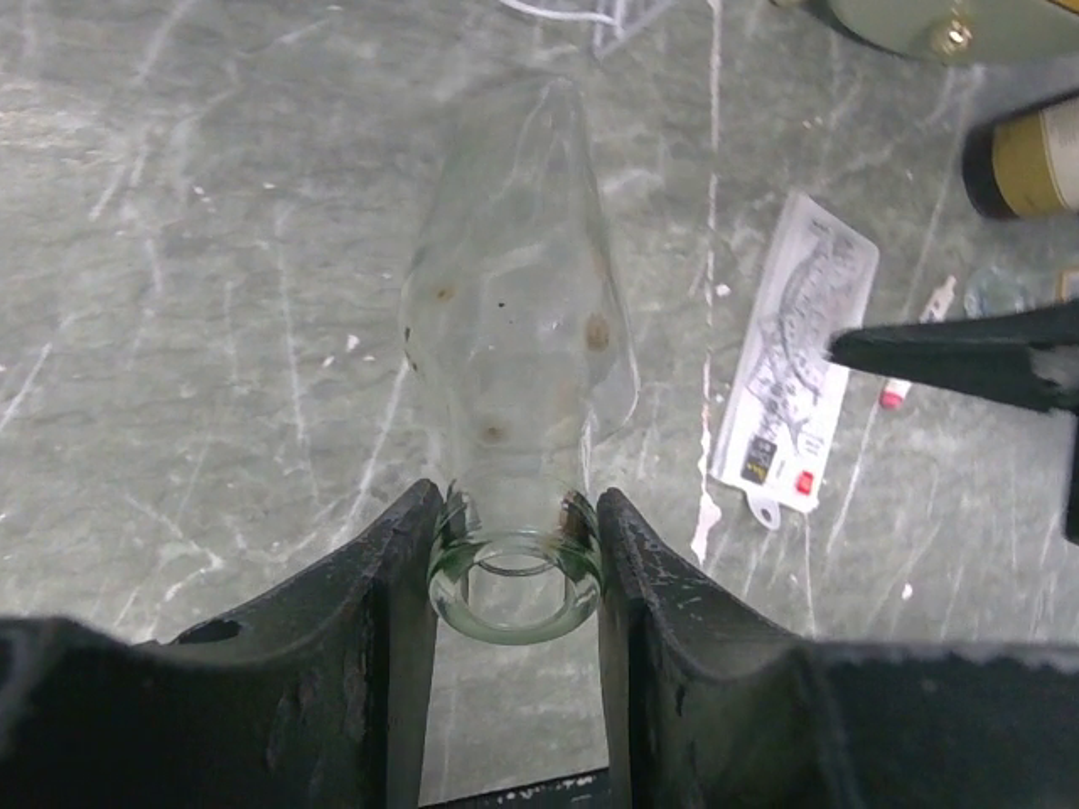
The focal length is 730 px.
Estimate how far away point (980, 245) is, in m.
0.508
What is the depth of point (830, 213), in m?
0.442
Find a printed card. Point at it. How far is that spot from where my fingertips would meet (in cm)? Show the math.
Where the fingertips would meet: at (524, 495), depth ≈ 14.9 cm
Printed card: at (794, 363), depth ≈ 42.6 cm
Ahead = object depth − fingertip depth = 42.6 − 14.9 = 27.7 cm
Right of the fingertips ≈ 14.7 cm
Down from the fingertips ≈ -4.4 cm
Straight-line distance = √(ahead² + right² + down²) = √(27.7² + 14.7² + (-4.4)²) = 31.7 cm
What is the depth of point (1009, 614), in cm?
52.9
